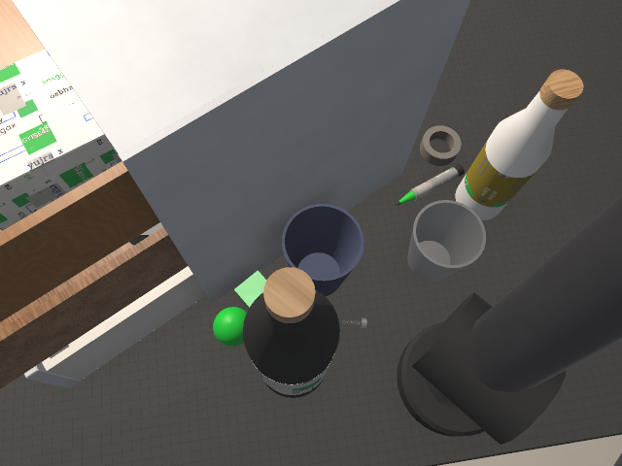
Q: What is the distance between the camera and the cup at 444,240? Write numbers in words.
A: Sixty-three centimetres.
Q: Work out how far the spot at 495,248 is from the camera's viewpoint. Write numbers in words.
A: Sixty-four centimetres.
Q: How far away from the viewer does the spot at 425,372 sit? Write numbers in words.
A: Forty-six centimetres.
